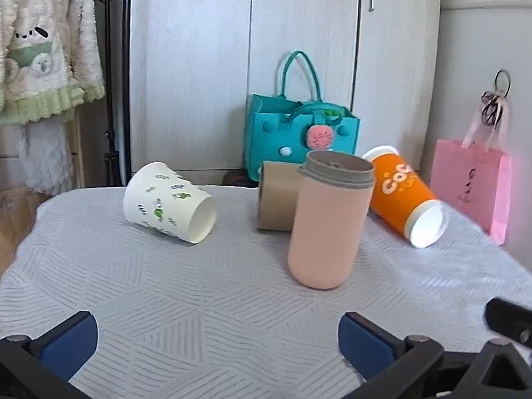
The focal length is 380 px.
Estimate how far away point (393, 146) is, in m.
1.197
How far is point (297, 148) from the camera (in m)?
0.935
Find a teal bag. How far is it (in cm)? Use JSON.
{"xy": [278, 123], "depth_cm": 89.6}
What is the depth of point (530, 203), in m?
0.731
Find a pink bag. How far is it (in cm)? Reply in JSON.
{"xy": [471, 176], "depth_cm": 90.3}
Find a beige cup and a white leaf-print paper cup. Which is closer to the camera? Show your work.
Beige cup: pixel (336, 183), depth ≈ 27.4 cm
White leaf-print paper cup: pixel (159, 201), depth ≈ 36.9 cm
Depths: 27.4 < 36.9
Closer to the camera: beige cup
